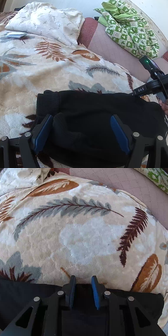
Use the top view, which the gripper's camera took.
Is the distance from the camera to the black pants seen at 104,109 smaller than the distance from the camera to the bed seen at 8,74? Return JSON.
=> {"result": false}
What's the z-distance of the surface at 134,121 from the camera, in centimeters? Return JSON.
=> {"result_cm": 17.9}
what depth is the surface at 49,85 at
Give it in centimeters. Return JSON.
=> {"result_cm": 17.4}
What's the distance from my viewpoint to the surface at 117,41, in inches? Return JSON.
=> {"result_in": 19.3}
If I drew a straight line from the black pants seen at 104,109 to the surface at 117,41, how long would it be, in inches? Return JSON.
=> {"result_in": 18.8}
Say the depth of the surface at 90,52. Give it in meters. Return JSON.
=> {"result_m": 0.487}
